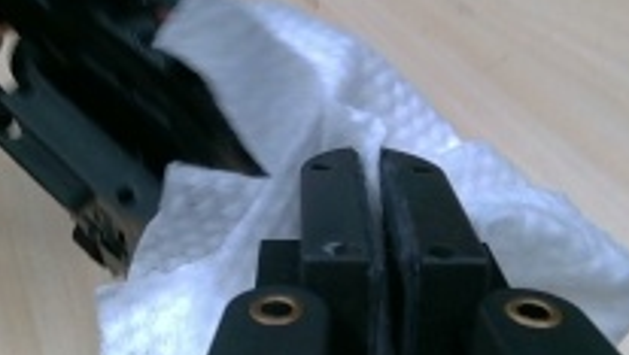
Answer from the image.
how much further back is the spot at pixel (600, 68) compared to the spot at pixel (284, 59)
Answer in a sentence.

The front-to-back separation from the spot at pixel (284, 59) back to the spot at pixel (600, 68) is 174 mm.

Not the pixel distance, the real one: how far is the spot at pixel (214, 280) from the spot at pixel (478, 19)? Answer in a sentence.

Between the spot at pixel (214, 280) and the spot at pixel (478, 19), the distance is 256 mm.

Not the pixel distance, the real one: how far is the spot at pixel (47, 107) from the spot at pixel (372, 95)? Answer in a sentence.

The distance of the spot at pixel (47, 107) from the spot at pixel (372, 95) is about 60 mm.

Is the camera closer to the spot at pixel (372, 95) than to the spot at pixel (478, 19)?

yes

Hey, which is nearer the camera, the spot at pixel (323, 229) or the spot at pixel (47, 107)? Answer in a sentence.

Between the spot at pixel (323, 229) and the spot at pixel (47, 107), the lens is nearest to the spot at pixel (323, 229).

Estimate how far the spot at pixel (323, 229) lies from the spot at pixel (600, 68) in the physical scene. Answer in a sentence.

In the real scene, the spot at pixel (600, 68) and the spot at pixel (323, 229) are separated by 246 mm, point to point.

